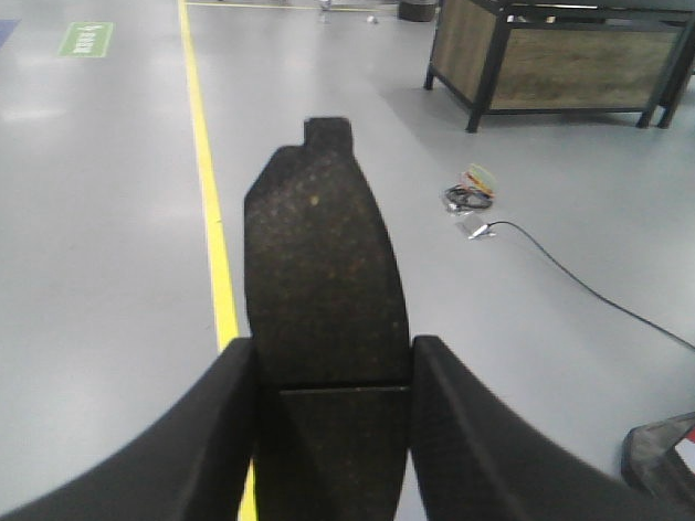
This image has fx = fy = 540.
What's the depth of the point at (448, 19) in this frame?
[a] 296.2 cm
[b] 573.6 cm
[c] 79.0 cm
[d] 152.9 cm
[a]
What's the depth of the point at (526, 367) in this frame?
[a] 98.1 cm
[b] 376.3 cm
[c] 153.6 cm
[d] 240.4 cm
[c]
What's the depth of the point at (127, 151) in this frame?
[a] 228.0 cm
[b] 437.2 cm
[a]
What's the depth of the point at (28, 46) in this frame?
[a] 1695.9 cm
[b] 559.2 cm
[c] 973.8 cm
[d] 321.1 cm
[d]
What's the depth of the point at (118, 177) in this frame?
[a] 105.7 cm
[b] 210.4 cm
[b]
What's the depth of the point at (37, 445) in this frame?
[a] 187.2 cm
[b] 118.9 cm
[b]
